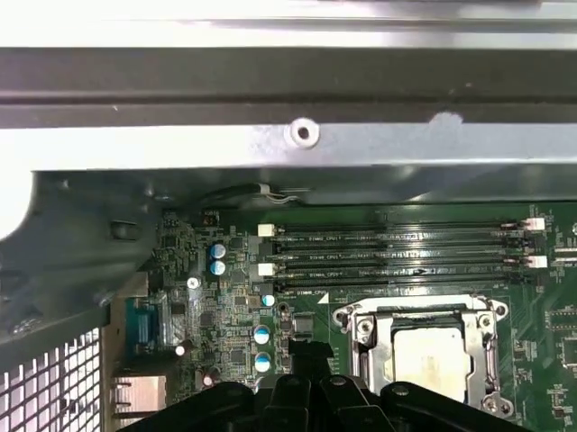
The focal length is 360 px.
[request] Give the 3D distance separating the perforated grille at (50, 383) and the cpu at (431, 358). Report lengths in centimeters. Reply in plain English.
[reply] A string stretched from the perforated grille at (50, 383) to the cpu at (431, 358) would measure 18.1cm.
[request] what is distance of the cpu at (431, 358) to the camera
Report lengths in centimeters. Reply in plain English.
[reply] The cpu at (431, 358) sits 19.7cm from the camera.
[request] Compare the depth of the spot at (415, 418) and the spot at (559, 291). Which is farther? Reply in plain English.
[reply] Of the two, the spot at (415, 418) and the spot at (559, 291), the farther is the spot at (559, 291).
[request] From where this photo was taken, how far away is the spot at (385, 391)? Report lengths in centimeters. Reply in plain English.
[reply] The spot at (385, 391) sits 11.0cm from the camera.
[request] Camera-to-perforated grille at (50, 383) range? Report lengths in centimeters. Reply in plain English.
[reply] The depth of the perforated grille at (50, 383) is 12.6cm.
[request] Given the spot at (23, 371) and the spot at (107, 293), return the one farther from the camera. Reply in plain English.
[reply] In this photo, of the spot at (23, 371) and the spot at (107, 293), the more distant one is the spot at (107, 293).
